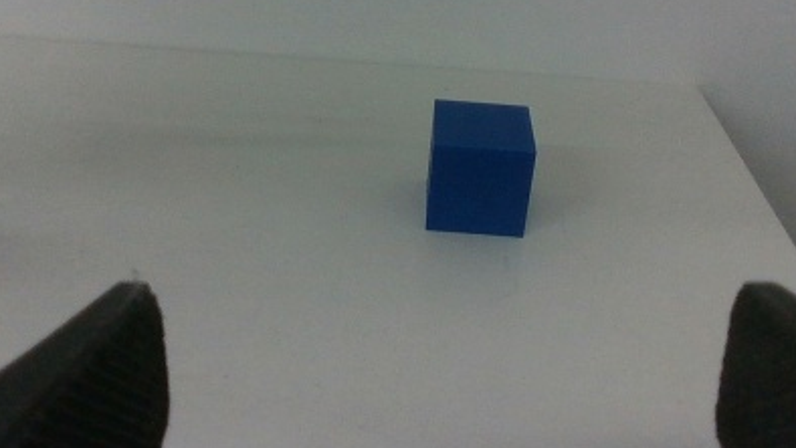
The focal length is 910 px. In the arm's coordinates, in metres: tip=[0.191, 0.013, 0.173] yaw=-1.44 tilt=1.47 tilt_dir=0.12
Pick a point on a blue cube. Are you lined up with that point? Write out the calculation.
Blue cube: pixel (483, 138)
Going straight down, the gripper lands: below the image
Gap right in the image ~ 0.048 m
Gap up in the image ~ 0.300 m
Image right, in the arm's axes = (cos(yaw), sin(yaw)) = (cos(-1.44), sin(-1.44)) = (0.130, -0.991)
Image up, in the arm's axes = (-sin(yaw), cos(yaw)) = (0.991, 0.130)
Move = gap right * image right + gap up * image up = 0.048 * (0.130, -0.991) + 0.300 * (0.991, 0.130) = (0.304, -0.009) m
New position = tip + move = (0.191, 0.013) + (0.304, -0.009) = (0.495, 0.004) m
Distance to move = sqrt(0.304**2 + (-0.009)**2) = 0.304 m
Lined up (within 0.02 m)? 0.304 >= 0.02, so no
